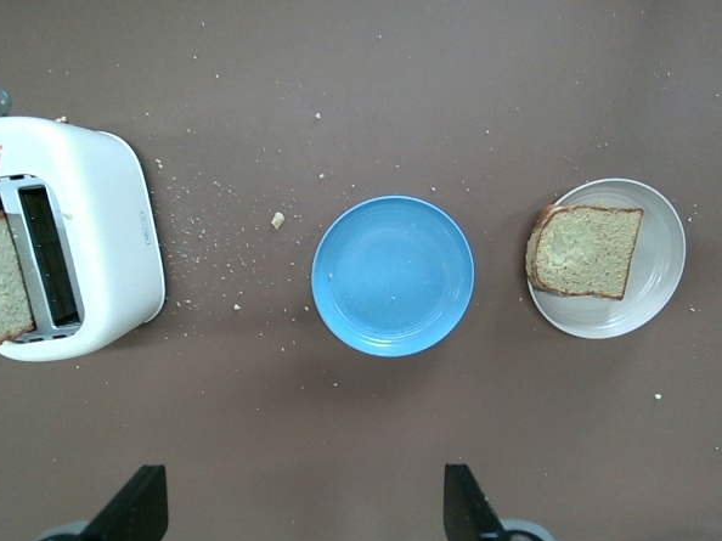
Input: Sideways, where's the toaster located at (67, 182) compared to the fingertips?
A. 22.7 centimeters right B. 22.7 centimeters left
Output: B
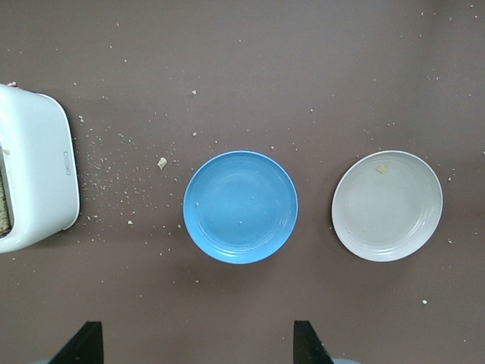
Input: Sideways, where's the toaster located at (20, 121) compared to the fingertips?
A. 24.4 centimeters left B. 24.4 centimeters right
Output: A
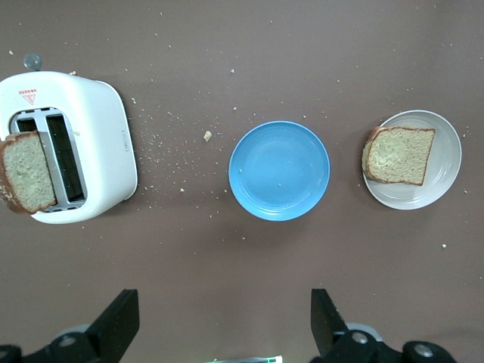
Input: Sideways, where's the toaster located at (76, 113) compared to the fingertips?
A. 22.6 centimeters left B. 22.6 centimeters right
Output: A
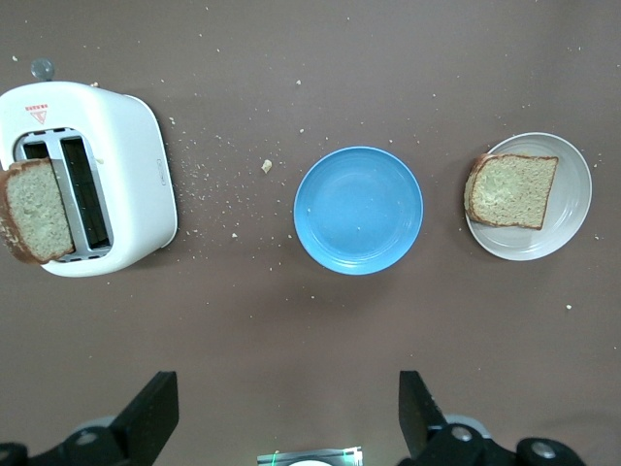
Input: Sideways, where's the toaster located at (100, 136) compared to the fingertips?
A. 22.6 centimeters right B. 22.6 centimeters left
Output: B
